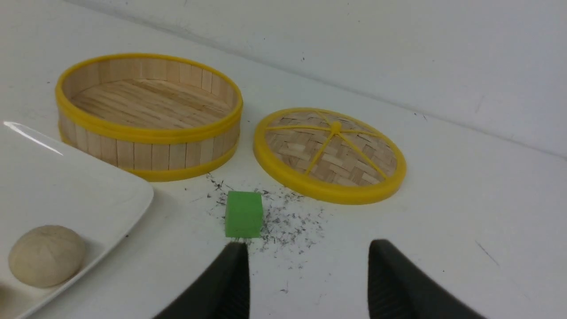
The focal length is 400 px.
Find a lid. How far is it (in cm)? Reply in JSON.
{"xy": [324, 153], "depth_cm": 52.9}
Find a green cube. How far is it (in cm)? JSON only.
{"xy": [245, 211], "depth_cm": 40.0}
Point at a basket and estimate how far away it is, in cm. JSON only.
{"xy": [150, 105], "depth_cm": 53.8}
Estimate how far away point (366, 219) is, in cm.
48.0
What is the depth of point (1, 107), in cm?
51.8
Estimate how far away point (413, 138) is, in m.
0.680
